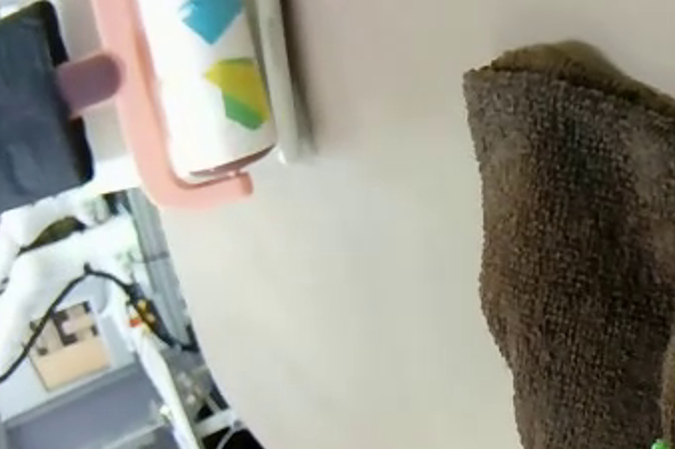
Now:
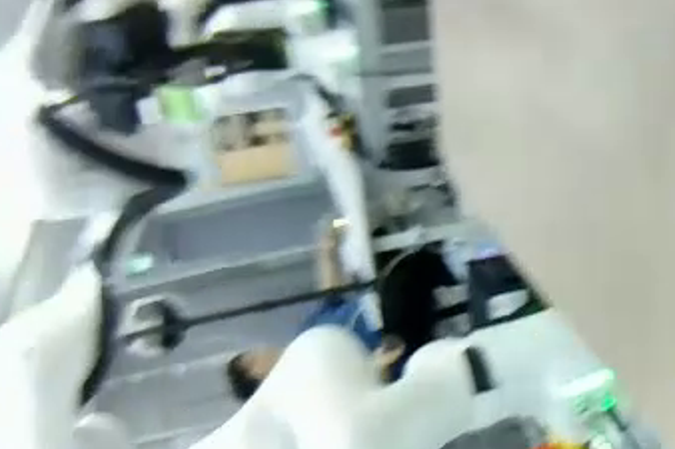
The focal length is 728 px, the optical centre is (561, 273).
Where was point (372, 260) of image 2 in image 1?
[199, 447]
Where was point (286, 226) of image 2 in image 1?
[120, 412]
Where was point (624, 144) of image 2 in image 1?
[337, 395]
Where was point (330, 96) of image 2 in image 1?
[124, 285]
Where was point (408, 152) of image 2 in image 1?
hidden
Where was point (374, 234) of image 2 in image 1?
[196, 418]
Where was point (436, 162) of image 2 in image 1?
hidden
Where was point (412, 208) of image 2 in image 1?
hidden
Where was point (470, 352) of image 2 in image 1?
out of view
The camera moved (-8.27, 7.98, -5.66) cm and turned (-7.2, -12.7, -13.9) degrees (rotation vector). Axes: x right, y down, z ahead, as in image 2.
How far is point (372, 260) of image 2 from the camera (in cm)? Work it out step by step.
Same point in image 1: (199, 447)
Lens distortion: too large to triangulate
Depth ≈ 223.6 cm
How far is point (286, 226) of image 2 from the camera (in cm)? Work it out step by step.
Same point in image 1: (120, 412)
Lens distortion: too large to triangulate
Depth ≈ 513.4 cm
